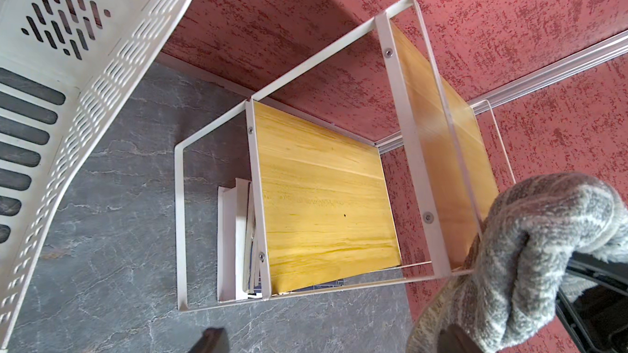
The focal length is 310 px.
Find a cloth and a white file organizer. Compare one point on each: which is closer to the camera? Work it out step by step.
Cloth: at (561, 214), depth ≈ 15.2 cm
White file organizer: at (57, 17), depth ≈ 28.2 cm
Comparison: 15.2 < 28.2
Closer to the camera: cloth
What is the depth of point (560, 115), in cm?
75.1
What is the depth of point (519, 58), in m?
0.70
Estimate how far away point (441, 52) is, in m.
0.62
